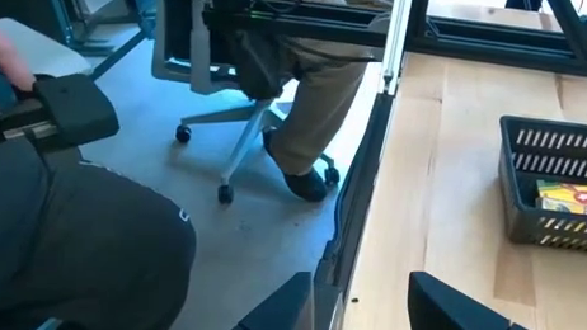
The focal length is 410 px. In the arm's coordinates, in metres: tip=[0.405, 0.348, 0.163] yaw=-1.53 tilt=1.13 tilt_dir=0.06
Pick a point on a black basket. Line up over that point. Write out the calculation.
Black basket: pixel (568, 152)
Where the gripper would land: below the picture
Gap right in the picture ≈ 0.193 m
Gap up in the picture ≈ 0.229 m
Picture right, in the arm's axes = (cos(yaw), sin(yaw)) = (cos(-1.53), sin(-1.53)) = (0.041, -0.999)
Picture up, in the arm's axes = (-sin(yaw), cos(yaw)) = (0.999, 0.041)
Move = gap right * picture right + gap up * picture up = 0.193 * (0.041, -0.999) + 0.229 * (0.999, 0.041) = (0.237, -0.183) m
New position = tip + move = (0.405, 0.348) + (0.237, -0.183) = (0.642, 0.165) m
Length of the move = sqrt(0.237^2 + (-0.183)^2) = 0.299 m
Lined up before the move (within 0.02 m)? 0.299 >= 0.02, so no
